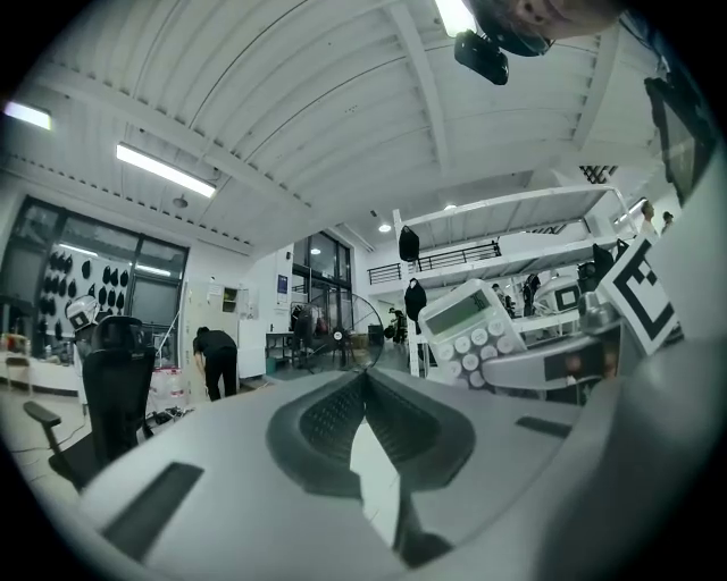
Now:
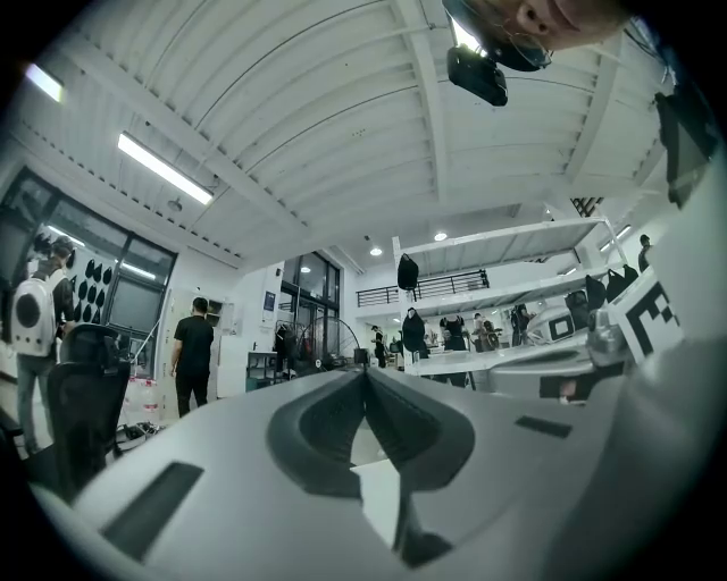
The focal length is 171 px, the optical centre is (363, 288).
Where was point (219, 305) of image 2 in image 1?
[235, 292]
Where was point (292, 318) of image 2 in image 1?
[306, 299]
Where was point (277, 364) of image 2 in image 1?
[294, 344]
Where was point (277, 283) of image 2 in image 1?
[288, 266]
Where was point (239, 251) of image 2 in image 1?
[248, 238]
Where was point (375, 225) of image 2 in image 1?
[379, 200]
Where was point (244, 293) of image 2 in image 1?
[257, 278]
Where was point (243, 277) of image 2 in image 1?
[255, 263]
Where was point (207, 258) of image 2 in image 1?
[218, 248]
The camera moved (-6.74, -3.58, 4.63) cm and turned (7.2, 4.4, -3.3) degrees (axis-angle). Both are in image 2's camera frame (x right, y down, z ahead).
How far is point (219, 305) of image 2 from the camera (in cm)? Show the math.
Same point in image 1: (235, 292)
Lens distortion: too large to triangulate
Estimated depth: about 236.6 cm
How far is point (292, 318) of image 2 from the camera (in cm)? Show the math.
Same point in image 1: (306, 299)
Lens distortion: small
With the camera's turn undone = (306, 299) rotated by (-7.2, -4.4, 3.3) degrees = (289, 318)
Disparity in x = 289 - 292 = -3 px, too small to triangulate
Estimated depth: about 458.1 cm
